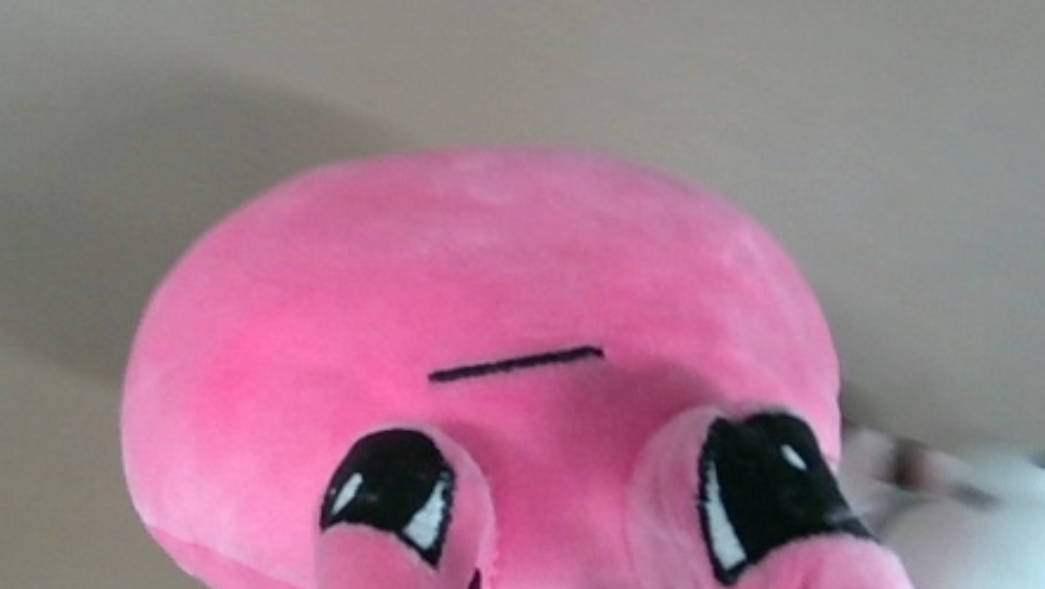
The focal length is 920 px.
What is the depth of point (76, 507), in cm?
49.0
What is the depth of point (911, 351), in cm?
51.3
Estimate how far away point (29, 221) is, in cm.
45.3
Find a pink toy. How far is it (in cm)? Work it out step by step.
Location: (542, 370)
Opposite edges: (151, 534), (837, 422)
Size in pixels = sqrt((837 - 151)^2 + (534 - 422)^2) = 695 px
Real size ≈ 14.8 cm
Distance = focal length * real size / size in pixels = 920 * 14.8 / 695 = 19.6 cm
